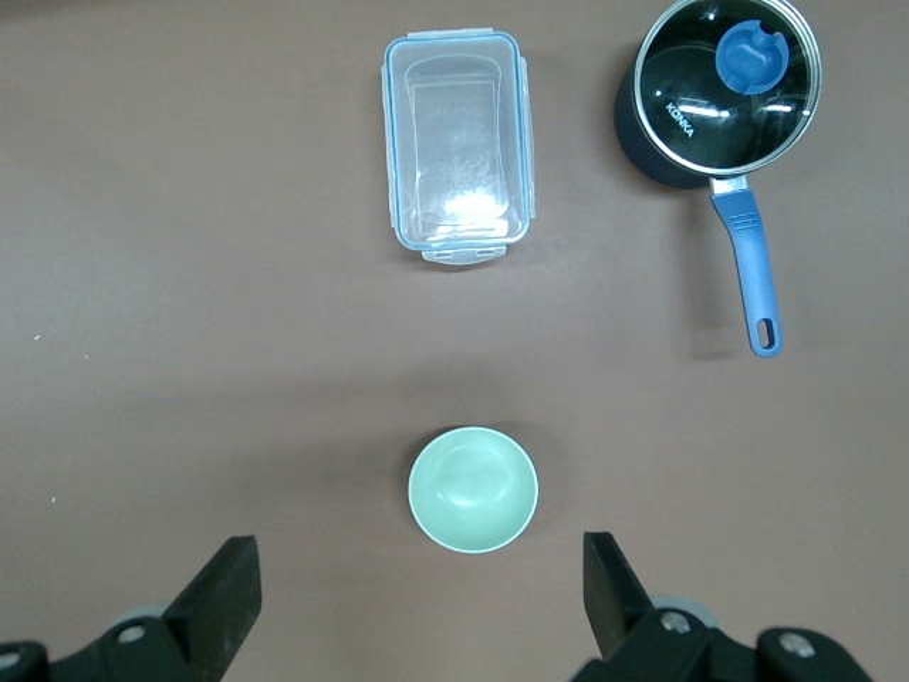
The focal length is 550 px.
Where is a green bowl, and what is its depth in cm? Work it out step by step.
Location: (472, 490)
Edge pixels: (409, 490), (537, 490)
Span in pixels = 537 - 409 = 128 px
True span ≈ 13.7 cm
Depth = focal length * true span / span in pixels = 550 * 13.7 / 128 = 58.9 cm
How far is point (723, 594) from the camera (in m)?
0.624
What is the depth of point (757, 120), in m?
0.503
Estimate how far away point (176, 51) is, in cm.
58.4
